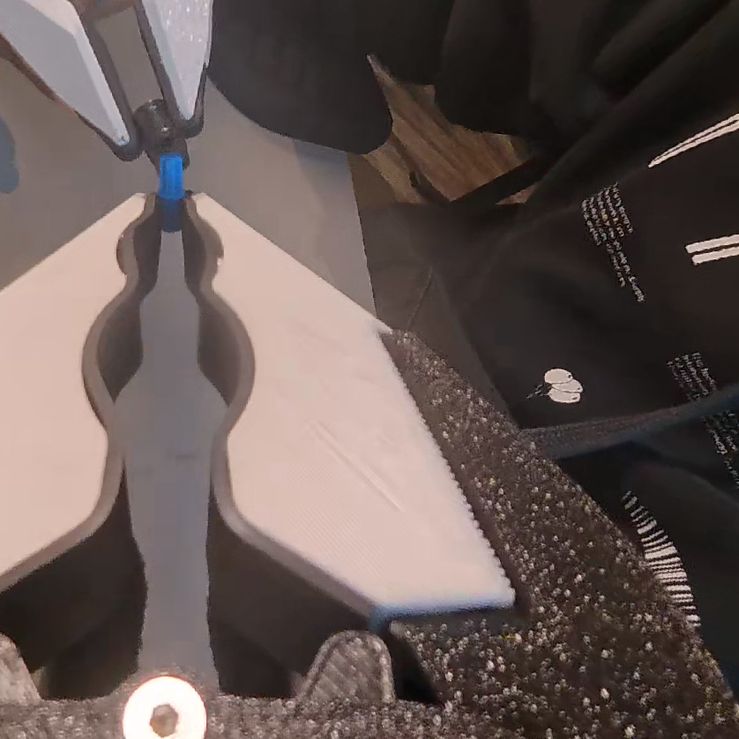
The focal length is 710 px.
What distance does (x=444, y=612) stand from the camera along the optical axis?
0.234 ft

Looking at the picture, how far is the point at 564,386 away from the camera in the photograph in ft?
1.008

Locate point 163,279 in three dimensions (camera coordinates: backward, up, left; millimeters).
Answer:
(-234, 32, 72)

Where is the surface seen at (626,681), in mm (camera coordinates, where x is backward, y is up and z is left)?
(-70, -25, -19)

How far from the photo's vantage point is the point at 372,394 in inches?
3.59

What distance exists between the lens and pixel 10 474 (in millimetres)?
71

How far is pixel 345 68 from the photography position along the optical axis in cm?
39.4

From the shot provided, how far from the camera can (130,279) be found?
10.2 centimetres

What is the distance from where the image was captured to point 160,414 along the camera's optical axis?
21.3cm

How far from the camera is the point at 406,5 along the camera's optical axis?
355 millimetres

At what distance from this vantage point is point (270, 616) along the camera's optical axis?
0.252 ft
